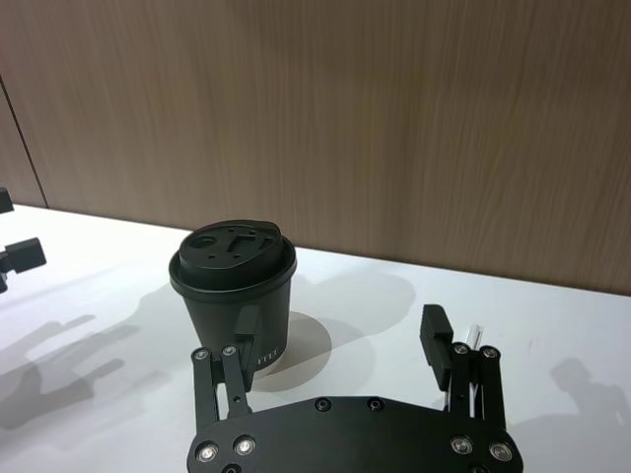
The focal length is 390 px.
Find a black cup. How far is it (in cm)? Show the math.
Position in the image: (231, 266)
Endpoints: (172, 284), (288, 298)
Size in pixels = sqrt((288 - 172)^2 + (298 - 284)^2) = 117 px
Real size ≈ 7.8 cm
Depth = focal length * real size / size in pixels = 390 * 7.8 / 117 = 26.0 cm
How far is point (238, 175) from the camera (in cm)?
46.5
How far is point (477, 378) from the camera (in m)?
0.14
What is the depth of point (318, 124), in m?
0.40
